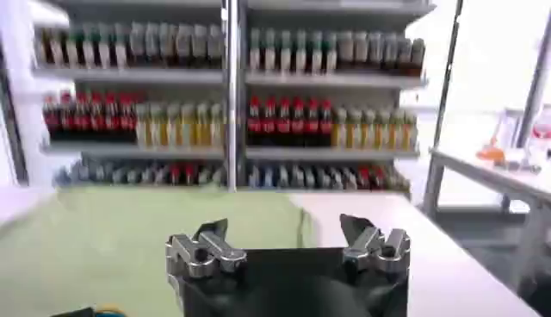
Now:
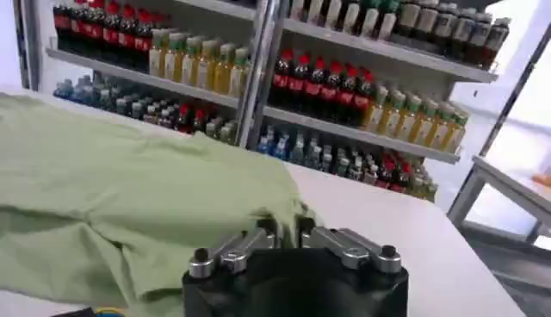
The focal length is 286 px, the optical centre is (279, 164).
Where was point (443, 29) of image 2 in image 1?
[376, 54]
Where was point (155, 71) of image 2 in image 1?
[143, 142]
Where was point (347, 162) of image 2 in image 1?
[328, 180]
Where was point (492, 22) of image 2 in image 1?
[411, 43]
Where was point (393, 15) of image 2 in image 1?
[333, 51]
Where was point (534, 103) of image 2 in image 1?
[468, 92]
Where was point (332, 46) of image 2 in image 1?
[290, 87]
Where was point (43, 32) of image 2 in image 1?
[24, 130]
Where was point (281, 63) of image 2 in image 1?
[252, 110]
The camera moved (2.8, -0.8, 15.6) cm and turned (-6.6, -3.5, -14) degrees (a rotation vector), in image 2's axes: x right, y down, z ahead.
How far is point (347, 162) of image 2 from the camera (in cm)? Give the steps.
Same point in image 1: (328, 180)
Lens distortion: small
Corrected for the turn = (328, 180) rotated by (6.6, 3.5, 14) degrees = (345, 161)
Parallax in x = 345 - 347 = -2 px, too small to triangulate
Depth by eye ~ 129.4 cm
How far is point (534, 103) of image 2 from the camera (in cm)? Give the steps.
Same point in image 1: (468, 92)
Lens distortion: small
Corrected for the turn = (468, 92) rotated by (6.6, 3.5, 14) degrees = (517, 106)
Parallax in x = 517 - 534 = -17 px
Pixels from centre = 517 - 279 = 238 px
Depth = (focal length * move right - pixels from centre * move ahead) / parallax = (286 * 2.8 - 238 * 15.6) / (-17) = (800.8 - 3712.8) / (-17) = -2912 / (-17) = 171.3 cm
